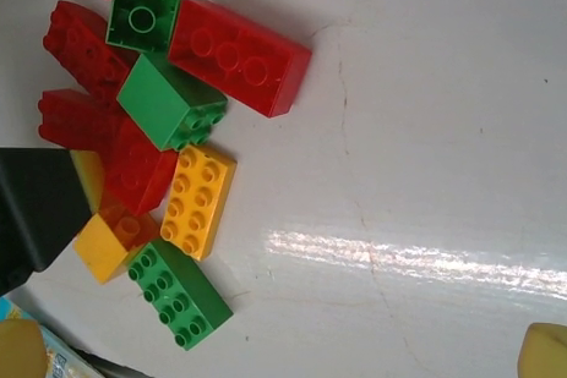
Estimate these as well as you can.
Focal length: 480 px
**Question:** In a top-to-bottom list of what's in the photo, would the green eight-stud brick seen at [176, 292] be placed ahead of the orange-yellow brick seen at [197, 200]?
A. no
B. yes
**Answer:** A

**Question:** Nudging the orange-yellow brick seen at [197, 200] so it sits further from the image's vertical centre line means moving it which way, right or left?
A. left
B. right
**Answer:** A

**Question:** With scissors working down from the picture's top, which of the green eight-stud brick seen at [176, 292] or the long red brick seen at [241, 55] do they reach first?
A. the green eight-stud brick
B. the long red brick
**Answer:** B

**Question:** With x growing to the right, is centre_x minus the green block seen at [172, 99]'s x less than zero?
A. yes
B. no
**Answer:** B

